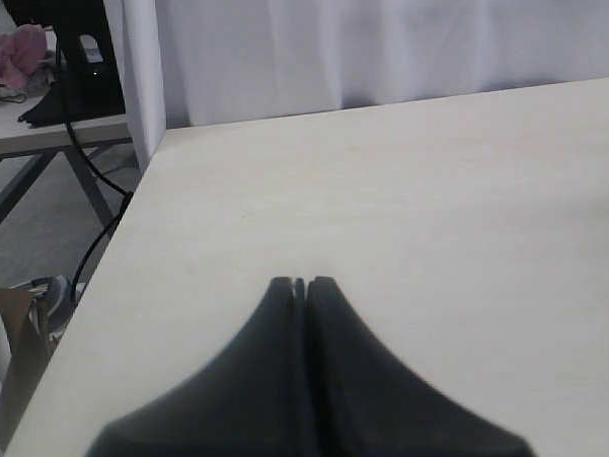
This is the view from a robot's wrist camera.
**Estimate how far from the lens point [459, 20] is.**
59.4 centimetres

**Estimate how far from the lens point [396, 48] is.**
61.3 centimetres

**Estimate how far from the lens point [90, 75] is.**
81.9 centimetres

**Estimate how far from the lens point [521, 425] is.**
27.6 centimetres

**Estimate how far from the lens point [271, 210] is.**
49.6 centimetres

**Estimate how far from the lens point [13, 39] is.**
96.5 centimetres

